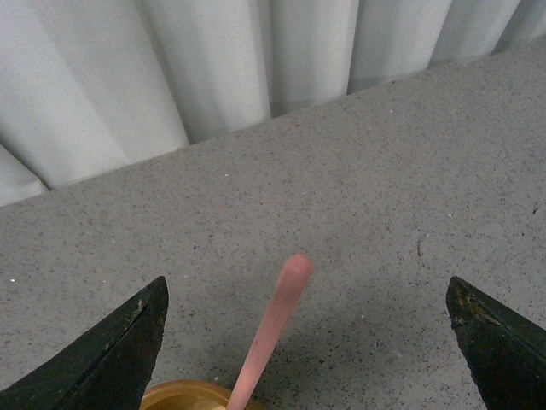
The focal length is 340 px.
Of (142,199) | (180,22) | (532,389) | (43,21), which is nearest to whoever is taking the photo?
(532,389)

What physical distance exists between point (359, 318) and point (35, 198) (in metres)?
0.365

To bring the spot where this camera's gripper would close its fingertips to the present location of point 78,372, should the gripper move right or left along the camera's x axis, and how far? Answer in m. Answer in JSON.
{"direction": "left", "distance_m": 0.045}

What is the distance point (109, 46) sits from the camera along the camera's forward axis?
285mm

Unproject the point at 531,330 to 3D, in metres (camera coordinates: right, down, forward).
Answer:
(0.058, 0.027, 0.076)

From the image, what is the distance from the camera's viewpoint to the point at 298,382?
0.872 ft

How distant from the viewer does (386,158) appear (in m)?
0.376

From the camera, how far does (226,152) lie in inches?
15.50

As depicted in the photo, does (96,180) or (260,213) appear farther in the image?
(96,180)

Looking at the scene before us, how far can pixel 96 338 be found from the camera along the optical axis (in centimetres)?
7.3

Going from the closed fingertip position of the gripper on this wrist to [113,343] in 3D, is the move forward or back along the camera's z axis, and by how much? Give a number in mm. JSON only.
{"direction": "back", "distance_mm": 29}

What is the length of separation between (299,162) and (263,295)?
0.155 m

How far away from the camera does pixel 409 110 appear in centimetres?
41.3

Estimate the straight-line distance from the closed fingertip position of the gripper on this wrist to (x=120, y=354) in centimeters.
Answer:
5.0

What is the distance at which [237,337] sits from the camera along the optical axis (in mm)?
285

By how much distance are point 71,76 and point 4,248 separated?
0.633 feet

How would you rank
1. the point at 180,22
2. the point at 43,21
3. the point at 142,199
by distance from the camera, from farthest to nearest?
the point at 142,199 > the point at 180,22 > the point at 43,21

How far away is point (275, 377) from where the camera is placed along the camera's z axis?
268 mm

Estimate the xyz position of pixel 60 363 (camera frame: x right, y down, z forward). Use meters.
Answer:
(-0.042, 0.030, 0.066)

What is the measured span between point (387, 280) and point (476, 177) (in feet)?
0.515

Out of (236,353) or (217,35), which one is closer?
(236,353)

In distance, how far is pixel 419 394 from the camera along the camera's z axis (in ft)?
0.843

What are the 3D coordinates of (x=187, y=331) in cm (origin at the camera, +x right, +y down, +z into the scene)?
(-7.4, 10.5, 29.0)

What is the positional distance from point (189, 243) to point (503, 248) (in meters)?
0.297

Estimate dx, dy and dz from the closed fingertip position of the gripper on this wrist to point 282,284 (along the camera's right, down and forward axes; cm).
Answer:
(-0.5, 0.0, 0.2)

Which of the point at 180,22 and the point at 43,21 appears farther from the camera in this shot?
the point at 180,22

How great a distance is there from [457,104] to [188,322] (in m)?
0.395
